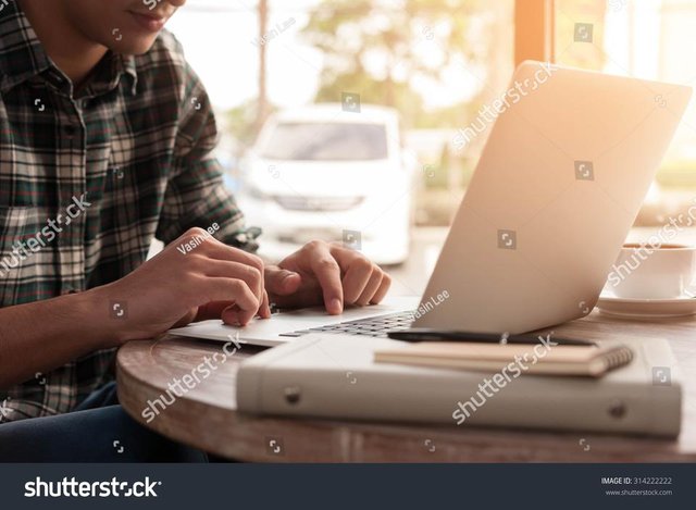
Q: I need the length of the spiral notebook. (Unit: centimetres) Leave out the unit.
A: 15.1
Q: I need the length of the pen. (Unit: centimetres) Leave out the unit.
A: 13.2
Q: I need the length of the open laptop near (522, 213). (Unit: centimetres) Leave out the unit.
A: 41.2
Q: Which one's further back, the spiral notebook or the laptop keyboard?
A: laptop keyboard
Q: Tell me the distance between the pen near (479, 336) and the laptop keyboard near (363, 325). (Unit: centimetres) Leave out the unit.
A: 24.7
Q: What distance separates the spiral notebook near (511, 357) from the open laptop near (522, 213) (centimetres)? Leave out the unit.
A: 17.7
